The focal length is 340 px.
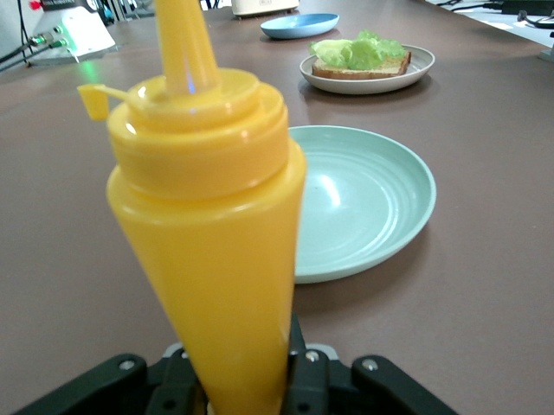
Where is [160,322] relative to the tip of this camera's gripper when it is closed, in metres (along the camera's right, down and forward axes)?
(-0.063, 0.011, 0.044)

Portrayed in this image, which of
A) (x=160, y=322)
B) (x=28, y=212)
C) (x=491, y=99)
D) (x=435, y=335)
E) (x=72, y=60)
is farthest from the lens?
(x=72, y=60)

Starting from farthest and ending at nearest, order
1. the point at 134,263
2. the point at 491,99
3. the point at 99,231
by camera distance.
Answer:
the point at 491,99 → the point at 99,231 → the point at 134,263

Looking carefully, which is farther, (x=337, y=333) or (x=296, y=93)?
(x=296, y=93)

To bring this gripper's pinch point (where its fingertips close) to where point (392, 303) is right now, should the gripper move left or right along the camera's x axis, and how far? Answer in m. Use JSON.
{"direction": "right", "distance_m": 0.078}

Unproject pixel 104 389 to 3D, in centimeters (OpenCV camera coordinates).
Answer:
(-5.2, 5.4, 9.8)

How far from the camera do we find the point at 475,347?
0.567 ft

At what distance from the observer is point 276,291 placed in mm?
79

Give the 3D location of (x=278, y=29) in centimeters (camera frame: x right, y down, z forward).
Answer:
(-0.2, -42.6, 79.1)

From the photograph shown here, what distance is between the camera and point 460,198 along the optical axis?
26.8cm

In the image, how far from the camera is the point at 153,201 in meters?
0.06

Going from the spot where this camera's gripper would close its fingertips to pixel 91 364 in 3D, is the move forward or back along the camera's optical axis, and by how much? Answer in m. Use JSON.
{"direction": "forward", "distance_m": 0.027}

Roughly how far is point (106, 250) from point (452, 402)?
25.4 centimetres

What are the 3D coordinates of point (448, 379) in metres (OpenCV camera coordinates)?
(0.083, 0.084, 0.162)

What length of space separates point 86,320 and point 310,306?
0.475 ft

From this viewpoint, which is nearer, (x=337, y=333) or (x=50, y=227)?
(x=337, y=333)

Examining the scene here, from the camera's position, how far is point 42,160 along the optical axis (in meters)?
0.42

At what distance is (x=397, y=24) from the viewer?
799 mm

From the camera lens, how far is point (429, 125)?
0.37 metres

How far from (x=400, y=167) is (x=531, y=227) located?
0.335 ft

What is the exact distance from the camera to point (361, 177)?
29.3 cm

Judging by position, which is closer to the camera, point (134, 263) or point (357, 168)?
point (134, 263)

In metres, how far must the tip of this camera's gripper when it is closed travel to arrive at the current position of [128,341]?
0.09

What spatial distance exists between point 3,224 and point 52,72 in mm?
669

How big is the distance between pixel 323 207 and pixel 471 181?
5.16 inches

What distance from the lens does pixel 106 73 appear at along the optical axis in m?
0.74

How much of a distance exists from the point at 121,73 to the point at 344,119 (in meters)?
0.55
